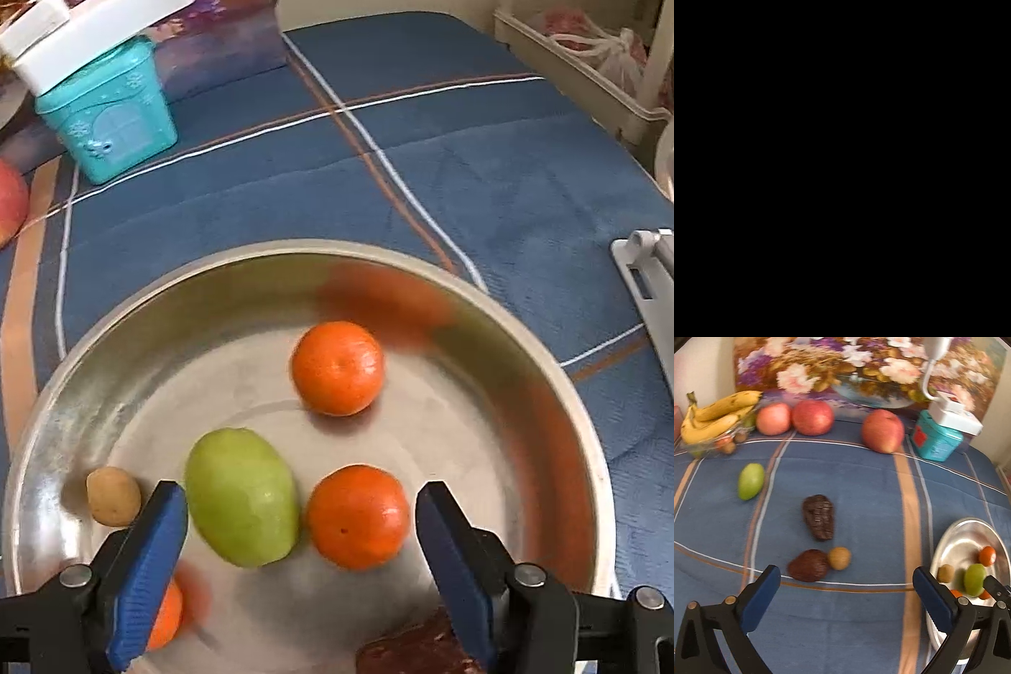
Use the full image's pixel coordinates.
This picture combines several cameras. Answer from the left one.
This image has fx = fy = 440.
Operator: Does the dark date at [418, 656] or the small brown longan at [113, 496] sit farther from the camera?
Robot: small brown longan
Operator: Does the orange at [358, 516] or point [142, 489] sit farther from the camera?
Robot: point [142, 489]
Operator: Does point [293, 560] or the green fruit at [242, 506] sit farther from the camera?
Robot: point [293, 560]
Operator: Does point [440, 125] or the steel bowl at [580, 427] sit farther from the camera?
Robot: point [440, 125]
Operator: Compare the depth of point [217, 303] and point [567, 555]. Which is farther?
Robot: point [217, 303]
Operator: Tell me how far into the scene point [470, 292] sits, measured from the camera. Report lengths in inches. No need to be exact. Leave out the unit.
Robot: 7
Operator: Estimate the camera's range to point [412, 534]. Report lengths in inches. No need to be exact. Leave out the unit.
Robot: 6
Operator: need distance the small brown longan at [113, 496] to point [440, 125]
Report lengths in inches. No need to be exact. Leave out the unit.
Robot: 11
